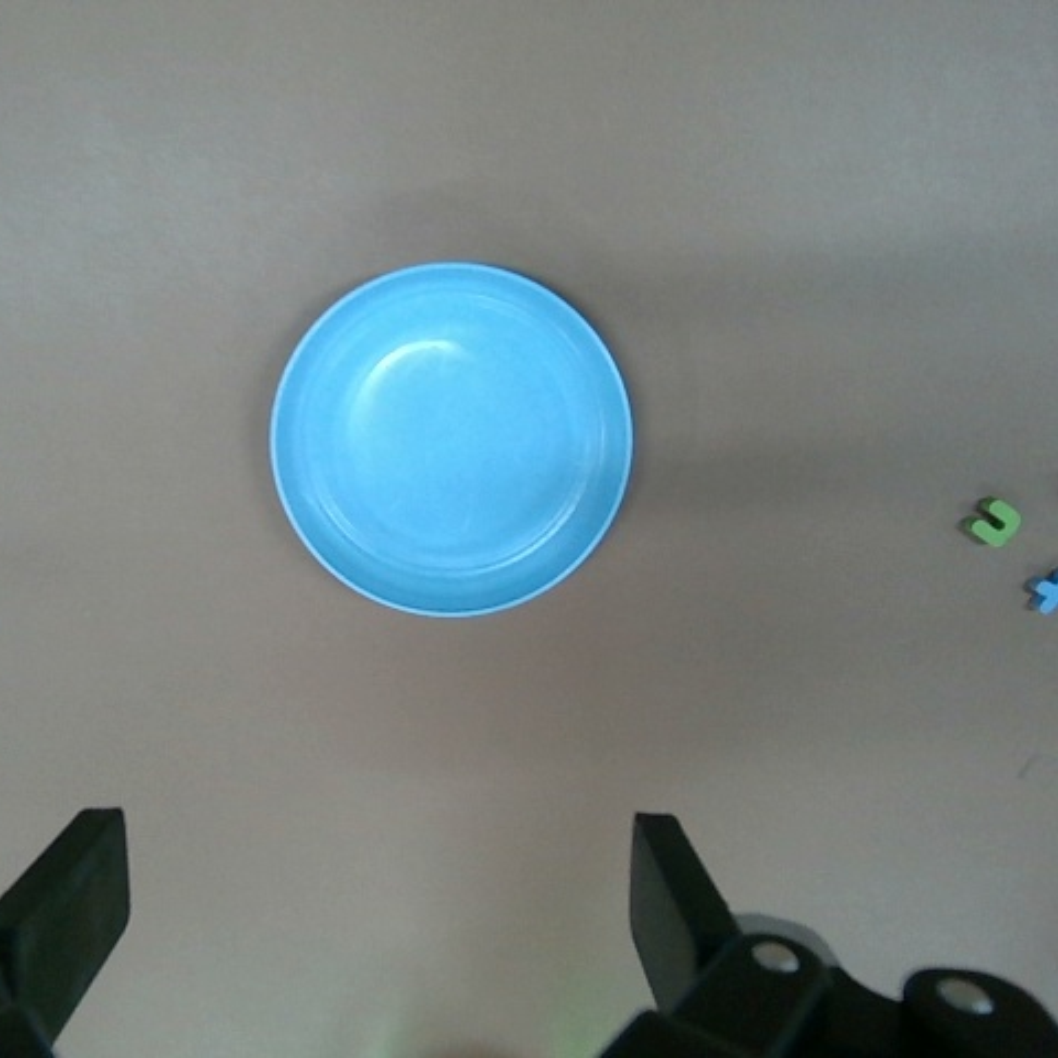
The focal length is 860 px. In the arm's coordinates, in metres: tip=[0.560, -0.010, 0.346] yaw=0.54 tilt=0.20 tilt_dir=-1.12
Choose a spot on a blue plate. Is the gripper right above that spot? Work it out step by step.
Blue plate: at (452, 435)
Going straight down, the gripper lands at: (424, 475)
Offset right in the image ~ 0.017 m
Offset up in the image ~ 0.023 m
Image right, in the arm's axes = (cos(yaw), sin(yaw)) = (cos(0.54), sin(0.54)) = (0.858, 0.514)
Image up, in the arm's axes = (-sin(yaw), cos(yaw)) = (-0.514, 0.858)
Move = offset right * image right + offset up * image up = 0.017 * (0.858, 0.514) + 0.023 * (-0.514, 0.858) = (0.003, 0.028) m
New position = tip + move = (0.560, -0.010) + (0.003, 0.028) = (0.563, 0.018) m
Length of the move = sqrt(0.003**2 + 0.028**2) = 0.028 m
Lined up (within 0.02 m)? 0.028 >= 0.02, so no
